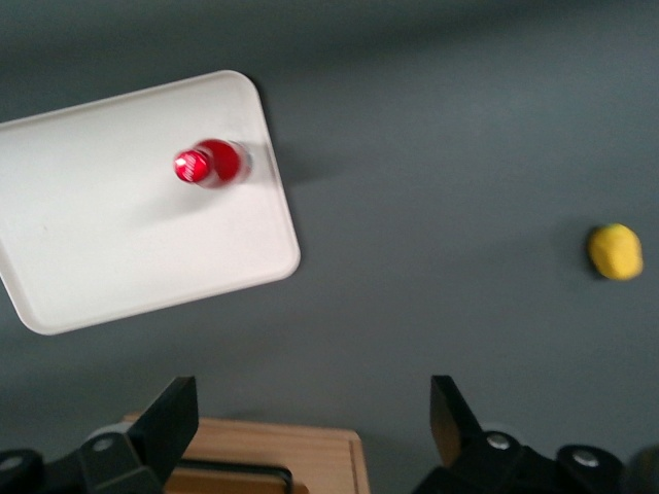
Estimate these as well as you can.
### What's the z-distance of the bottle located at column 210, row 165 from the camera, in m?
0.336

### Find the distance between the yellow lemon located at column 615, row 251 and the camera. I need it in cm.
52.7

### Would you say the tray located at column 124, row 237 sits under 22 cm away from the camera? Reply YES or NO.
NO

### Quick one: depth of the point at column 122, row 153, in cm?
48.6

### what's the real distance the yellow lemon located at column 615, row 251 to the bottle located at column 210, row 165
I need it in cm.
52.3

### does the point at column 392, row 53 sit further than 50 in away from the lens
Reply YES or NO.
NO

